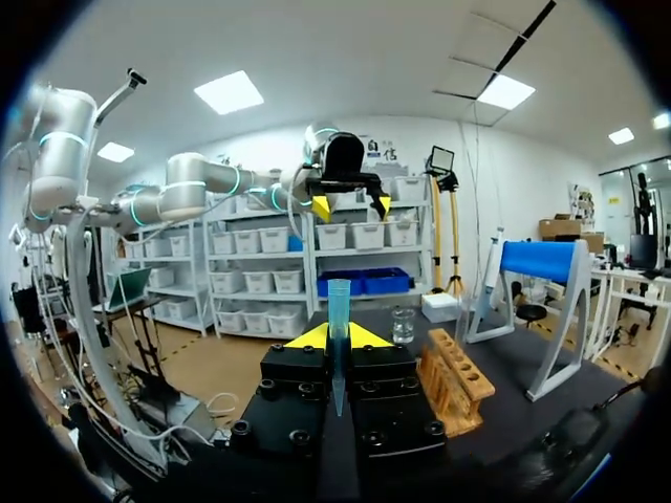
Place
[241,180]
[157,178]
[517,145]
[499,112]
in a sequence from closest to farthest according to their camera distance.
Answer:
[241,180]
[499,112]
[517,145]
[157,178]

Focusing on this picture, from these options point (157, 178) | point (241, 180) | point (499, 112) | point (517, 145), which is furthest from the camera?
point (157, 178)

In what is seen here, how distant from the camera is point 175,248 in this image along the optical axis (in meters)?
2.132

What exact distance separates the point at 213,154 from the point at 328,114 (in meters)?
1.752

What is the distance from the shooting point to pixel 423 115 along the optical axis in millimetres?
2406

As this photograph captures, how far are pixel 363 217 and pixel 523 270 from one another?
205.8 cm

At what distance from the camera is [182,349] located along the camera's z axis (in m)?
1.726

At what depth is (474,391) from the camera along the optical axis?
0.203 meters

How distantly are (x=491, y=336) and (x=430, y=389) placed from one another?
29.7cm

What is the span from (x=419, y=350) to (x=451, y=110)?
2.872m

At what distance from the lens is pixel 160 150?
245.0cm

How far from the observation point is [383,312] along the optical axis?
82.2cm

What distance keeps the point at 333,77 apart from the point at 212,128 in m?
1.786

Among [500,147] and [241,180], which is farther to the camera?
[500,147]

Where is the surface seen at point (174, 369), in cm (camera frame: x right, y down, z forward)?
(-149.4, 111.3, 133.7)

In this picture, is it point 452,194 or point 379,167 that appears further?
point 379,167

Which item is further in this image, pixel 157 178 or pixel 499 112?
pixel 157 178

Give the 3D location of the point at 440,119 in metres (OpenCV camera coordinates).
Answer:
(1.363, -1.708, 2.418)

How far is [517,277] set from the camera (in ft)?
7.267

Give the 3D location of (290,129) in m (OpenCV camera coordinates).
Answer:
(-0.645, -1.531, 2.569)

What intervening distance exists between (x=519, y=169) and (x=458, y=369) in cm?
350.4

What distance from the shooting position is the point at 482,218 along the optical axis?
240.5 cm

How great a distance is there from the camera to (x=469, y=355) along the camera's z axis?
0.415 metres
